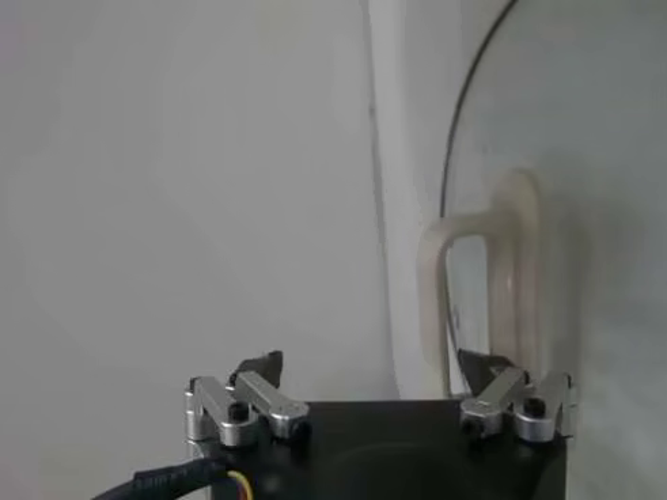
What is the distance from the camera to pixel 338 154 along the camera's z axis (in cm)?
50.5

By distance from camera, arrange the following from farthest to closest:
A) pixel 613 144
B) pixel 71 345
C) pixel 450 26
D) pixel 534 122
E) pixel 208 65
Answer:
pixel 71 345 → pixel 208 65 → pixel 450 26 → pixel 534 122 → pixel 613 144

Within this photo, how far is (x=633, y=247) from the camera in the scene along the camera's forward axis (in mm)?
158

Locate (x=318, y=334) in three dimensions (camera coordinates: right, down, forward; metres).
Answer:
(-0.018, 0.103, 0.543)

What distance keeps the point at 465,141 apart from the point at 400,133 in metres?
0.14

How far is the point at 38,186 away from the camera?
0.47 m

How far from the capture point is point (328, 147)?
0.50m

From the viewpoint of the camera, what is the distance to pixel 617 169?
0.526 feet

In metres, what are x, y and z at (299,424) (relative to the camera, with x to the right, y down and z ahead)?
(-0.011, 0.059, 0.151)

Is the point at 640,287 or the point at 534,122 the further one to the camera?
the point at 534,122

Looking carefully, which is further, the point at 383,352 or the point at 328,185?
the point at 383,352

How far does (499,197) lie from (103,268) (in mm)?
430

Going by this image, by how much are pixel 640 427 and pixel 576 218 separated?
3.33 inches

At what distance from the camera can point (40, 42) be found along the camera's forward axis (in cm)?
45.0

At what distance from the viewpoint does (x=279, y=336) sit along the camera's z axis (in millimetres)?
537

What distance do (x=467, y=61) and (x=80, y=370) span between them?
51.0 centimetres

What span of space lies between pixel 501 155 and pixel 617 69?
3.30 inches

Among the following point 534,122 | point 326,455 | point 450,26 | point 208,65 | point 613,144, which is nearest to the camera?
point 326,455

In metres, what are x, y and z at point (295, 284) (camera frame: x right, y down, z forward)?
(-0.044, 0.041, 0.527)

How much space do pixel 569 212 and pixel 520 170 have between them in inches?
1.59

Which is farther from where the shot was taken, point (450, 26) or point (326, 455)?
point (450, 26)

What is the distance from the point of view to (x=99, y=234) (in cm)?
49.0

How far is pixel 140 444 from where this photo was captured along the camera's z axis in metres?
0.54
